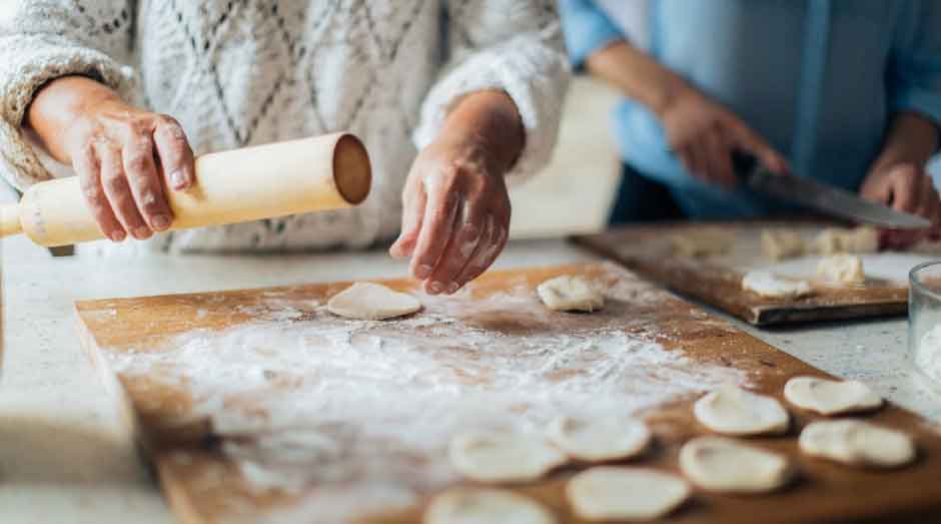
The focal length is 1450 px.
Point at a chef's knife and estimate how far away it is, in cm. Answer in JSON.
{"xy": [820, 195], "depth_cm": 163.0}
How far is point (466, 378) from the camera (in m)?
1.159
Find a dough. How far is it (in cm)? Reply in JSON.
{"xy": [857, 443], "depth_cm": 104.4}
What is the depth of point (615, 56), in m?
1.846
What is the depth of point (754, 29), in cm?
178.9
